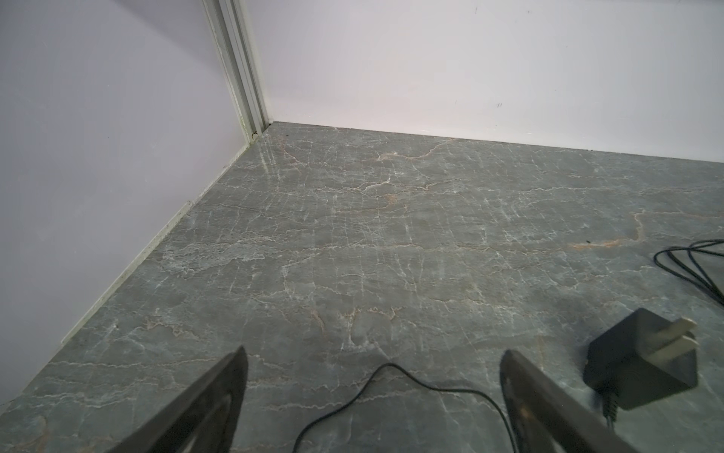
**Question:** How big is the sideways gap from the hand to the thin black power lead seen at x=436, y=389, and which way (centimetres)?
**Answer:** right 4.7 cm

**Question:** What's the depth to the thin black power lead seen at x=436, y=389 (centimetres)?
**Answer:** around 16.8 cm

**Question:** is the plug left of the jaws
**Answer:** no

**Question:** Along the approach direction, how far must the gripper still advance to reach the plug (centimetres)?
**Answer:** around 2.8 cm

